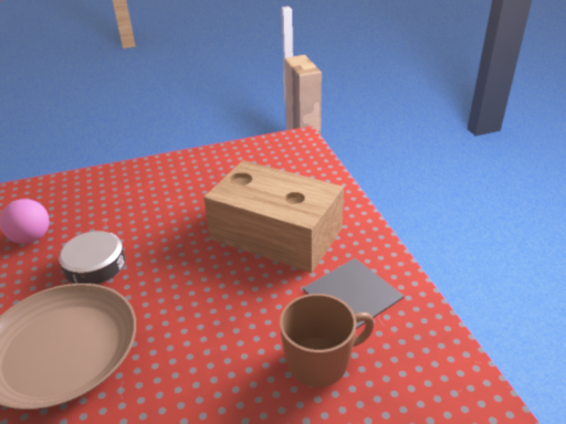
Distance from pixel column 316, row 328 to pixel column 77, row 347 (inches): 11.4
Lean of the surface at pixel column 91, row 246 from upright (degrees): 90
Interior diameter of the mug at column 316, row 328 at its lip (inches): 3.1
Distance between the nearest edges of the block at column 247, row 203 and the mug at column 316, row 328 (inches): 4.2
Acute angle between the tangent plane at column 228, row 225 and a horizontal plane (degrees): 90
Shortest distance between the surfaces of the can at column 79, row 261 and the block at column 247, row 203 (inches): 4.9
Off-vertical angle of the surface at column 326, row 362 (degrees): 4
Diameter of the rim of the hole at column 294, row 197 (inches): 1.1
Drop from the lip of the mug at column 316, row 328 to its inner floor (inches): 2.6
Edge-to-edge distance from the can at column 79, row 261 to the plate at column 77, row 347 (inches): 0.5
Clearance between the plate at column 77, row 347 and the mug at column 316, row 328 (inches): 7.0
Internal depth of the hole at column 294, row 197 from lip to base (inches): 0.4
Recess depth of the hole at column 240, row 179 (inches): 0.4
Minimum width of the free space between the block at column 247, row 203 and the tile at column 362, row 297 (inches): 0.7
